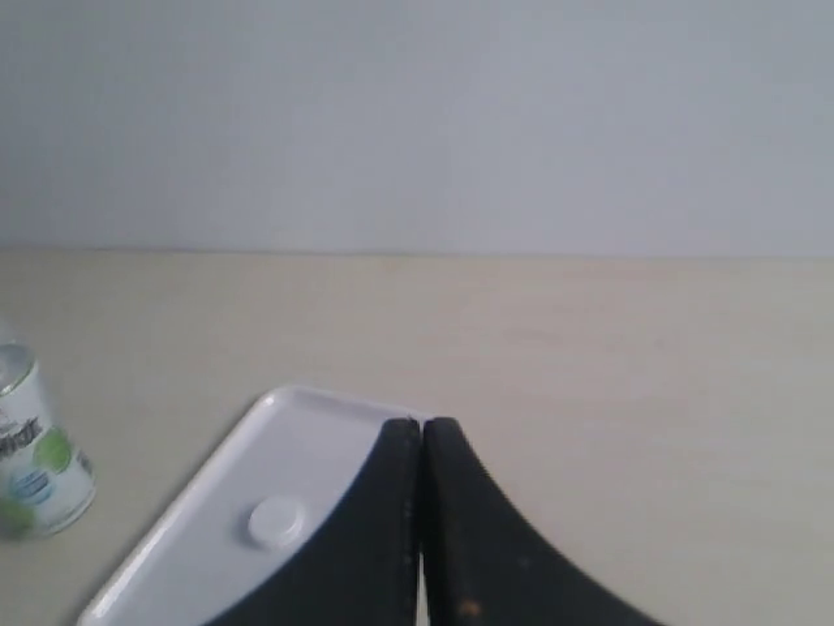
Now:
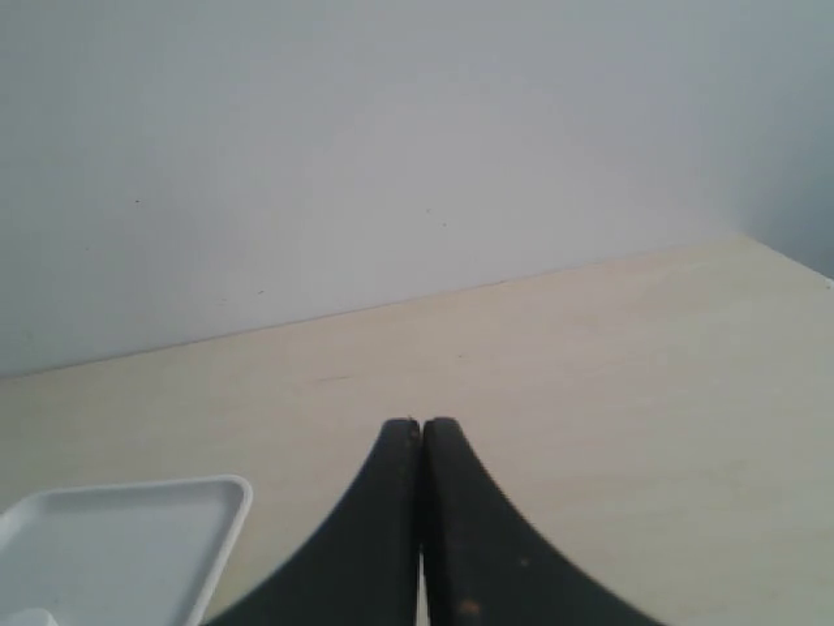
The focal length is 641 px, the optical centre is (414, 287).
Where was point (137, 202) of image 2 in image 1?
[386, 132]
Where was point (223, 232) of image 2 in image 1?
[455, 170]
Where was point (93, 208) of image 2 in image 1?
[349, 131]
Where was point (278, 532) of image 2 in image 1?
hidden
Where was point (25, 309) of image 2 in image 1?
[282, 204]
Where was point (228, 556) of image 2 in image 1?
hidden
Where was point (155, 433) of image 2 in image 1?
[379, 347]
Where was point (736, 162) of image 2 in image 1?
out of view
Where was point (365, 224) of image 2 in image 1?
[592, 184]
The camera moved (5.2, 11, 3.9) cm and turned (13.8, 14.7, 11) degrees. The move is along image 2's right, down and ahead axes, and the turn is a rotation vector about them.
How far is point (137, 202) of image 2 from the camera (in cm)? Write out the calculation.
In image 1: (386, 132)
Lens distortion: small
Corrected for the turn = (386, 132) rotated by (-13.8, -14.7, -11) degrees = (204, 310)
Shift in y = 310 - 202 = 108 px
Pixels from centre = 310 - 287 = 23 px
Depth = (focal length · move down - pixels from centre · move ahead) / shift = (641 · 11 - 23 · 3.9) / 108 = (7051 - 89.7) / 108 = 6961.3 / 108 = 64.5 cm
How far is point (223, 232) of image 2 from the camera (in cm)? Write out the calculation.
In image 1: (455, 170)
Lens distortion: small
Corrected for the turn = (455, 170) rotated by (-13.8, -14.7, -11) degrees = (281, 335)
Shift in y = 335 - 232 = 103 px
Pixels from centre = 335 - 287 = 48 px
Depth = (focal length · move down - pixels from centre · move ahead) / shift = (641 · 11 - 48 · 3.9) / 103 = (7051 - 187.2) / 103 = 6863.8 / 103 = 66.6 cm
